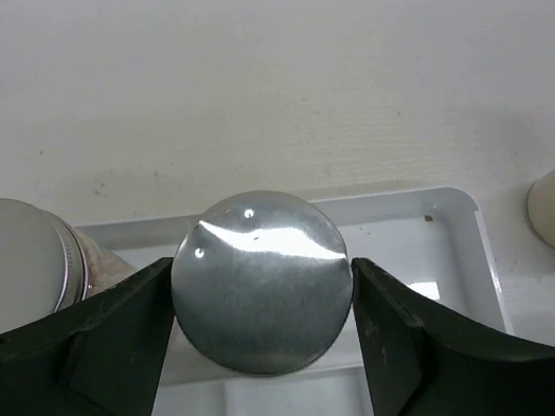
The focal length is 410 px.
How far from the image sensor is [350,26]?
0.361 metres

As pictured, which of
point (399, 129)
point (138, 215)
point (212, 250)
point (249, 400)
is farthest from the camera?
point (399, 129)

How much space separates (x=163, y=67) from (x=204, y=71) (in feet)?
0.115

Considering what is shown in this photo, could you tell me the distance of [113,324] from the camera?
93mm

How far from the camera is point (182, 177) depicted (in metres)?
0.309

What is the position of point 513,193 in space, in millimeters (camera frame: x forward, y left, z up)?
(304, -174, 11)

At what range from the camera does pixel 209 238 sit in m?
0.131

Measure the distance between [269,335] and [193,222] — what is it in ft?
0.500

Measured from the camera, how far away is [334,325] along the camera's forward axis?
0.125 meters

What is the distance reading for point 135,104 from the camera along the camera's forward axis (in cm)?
33.2

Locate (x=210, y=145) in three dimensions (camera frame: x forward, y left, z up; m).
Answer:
(0.318, 0.052, 0.048)

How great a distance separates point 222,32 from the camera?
14.13 inches

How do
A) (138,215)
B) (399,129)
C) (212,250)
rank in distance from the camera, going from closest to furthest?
(212,250), (138,215), (399,129)

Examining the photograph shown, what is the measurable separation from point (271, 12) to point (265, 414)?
1.055ft

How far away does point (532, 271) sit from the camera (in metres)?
0.283

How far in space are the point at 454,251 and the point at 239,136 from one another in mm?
178

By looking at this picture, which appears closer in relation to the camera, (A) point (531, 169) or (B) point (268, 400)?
(B) point (268, 400)

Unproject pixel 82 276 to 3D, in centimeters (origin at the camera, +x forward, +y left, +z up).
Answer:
(13.5, 6.5, -2.3)

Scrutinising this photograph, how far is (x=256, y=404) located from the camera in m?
0.248

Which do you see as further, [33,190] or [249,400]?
[33,190]

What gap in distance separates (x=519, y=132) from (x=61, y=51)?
381 mm

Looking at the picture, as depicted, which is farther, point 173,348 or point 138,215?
point 138,215

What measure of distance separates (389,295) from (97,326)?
2.65 inches
